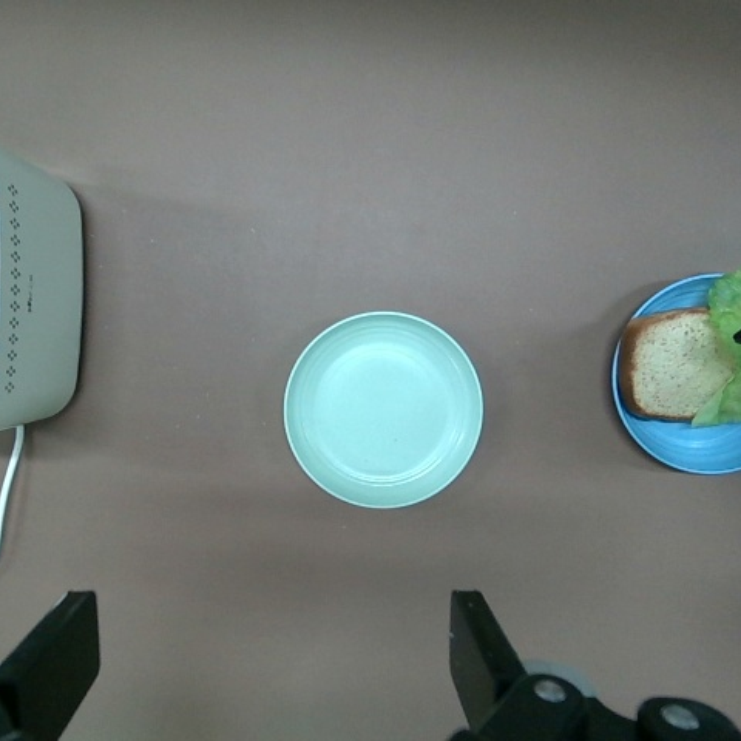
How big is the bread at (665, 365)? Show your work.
Actual size ≈ 11.2 cm
Opposite edges: (619, 365), (734, 365)
Apparent size = 734 - 619 = 115 px
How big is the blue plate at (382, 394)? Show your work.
Actual size ≈ 19.9 cm
Opposite edges: (284, 409), (482, 409)
Apparent size = 482 - 284 = 198 px
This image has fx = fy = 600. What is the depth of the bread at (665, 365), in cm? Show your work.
Depth = focal length · actual size / apparent size = 600 · 11.2 / 115 = 58.4 cm
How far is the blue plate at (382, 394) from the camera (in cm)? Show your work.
Depth = focal length · actual size / apparent size = 600 · 19.9 / 198 = 60.3 cm
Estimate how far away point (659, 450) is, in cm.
59.9
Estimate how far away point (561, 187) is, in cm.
60.4
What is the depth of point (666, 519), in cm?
62.2
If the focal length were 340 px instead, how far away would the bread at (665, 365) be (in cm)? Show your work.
Depth = focal length · actual size / apparent size = 340 · 11.2 / 115 = 33.1 cm
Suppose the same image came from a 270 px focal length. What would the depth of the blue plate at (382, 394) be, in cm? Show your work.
Depth = focal length · actual size / apparent size = 270 · 19.9 / 198 = 27.1 cm
